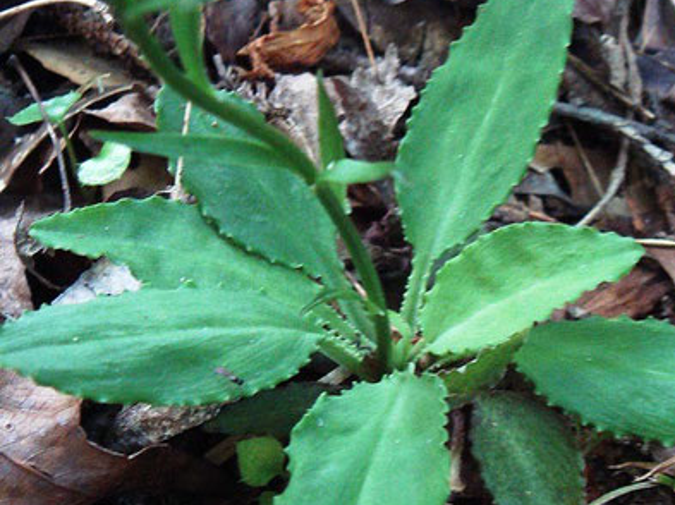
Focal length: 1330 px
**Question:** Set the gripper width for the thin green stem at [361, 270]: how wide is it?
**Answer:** 3 mm.

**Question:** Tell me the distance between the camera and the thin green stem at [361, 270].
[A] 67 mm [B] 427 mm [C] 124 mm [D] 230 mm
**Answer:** [D]

